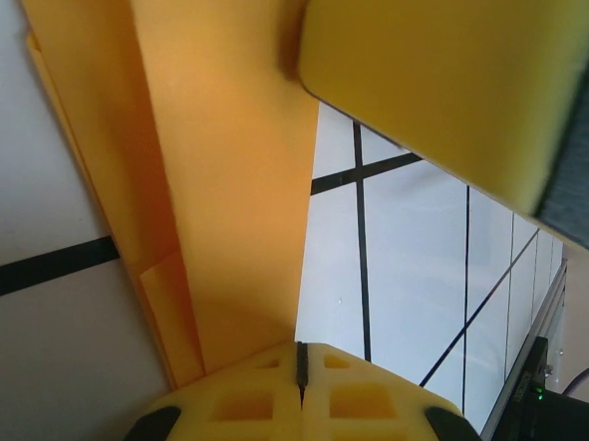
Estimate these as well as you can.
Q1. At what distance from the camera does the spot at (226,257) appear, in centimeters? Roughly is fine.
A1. 7 cm.

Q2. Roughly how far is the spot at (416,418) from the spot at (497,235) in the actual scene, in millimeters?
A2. 219 mm.

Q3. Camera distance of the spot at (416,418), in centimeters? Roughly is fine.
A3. 6 cm.

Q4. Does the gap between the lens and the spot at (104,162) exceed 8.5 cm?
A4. No.

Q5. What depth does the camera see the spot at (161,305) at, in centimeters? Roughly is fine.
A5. 7 cm.

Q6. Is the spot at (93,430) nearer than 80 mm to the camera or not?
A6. Yes.

